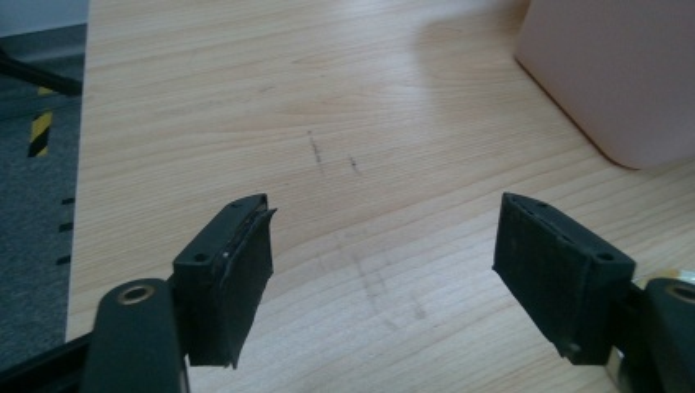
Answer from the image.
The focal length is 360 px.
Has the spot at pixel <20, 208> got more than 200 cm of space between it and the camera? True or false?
False.
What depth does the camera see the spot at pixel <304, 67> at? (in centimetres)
Roughly 28.8 cm.
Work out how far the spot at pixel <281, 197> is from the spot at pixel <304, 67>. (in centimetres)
Roughly 12.6 cm.
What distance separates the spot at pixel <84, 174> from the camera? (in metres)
Roughly 0.226 m.
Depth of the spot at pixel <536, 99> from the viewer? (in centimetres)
Roughly 27.1 cm.
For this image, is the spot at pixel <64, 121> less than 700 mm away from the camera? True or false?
False.
